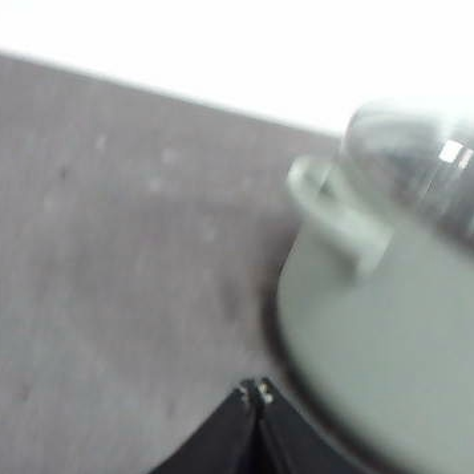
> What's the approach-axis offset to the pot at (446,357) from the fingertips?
Still 133 millimeters.
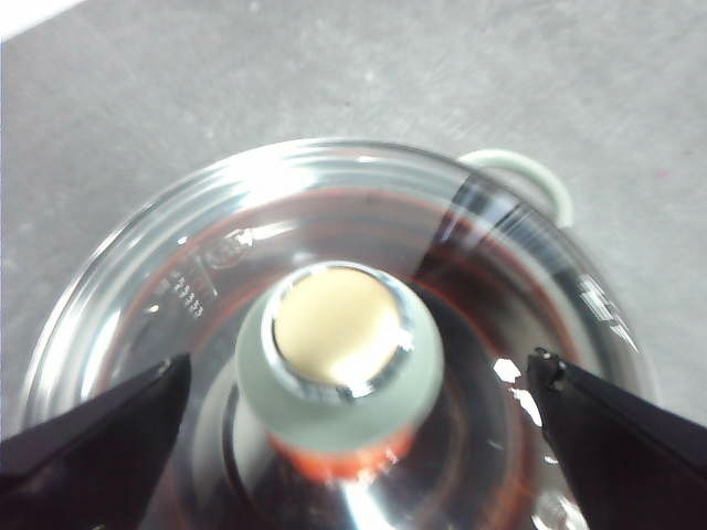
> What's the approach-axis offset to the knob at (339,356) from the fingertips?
Still 15 millimeters.
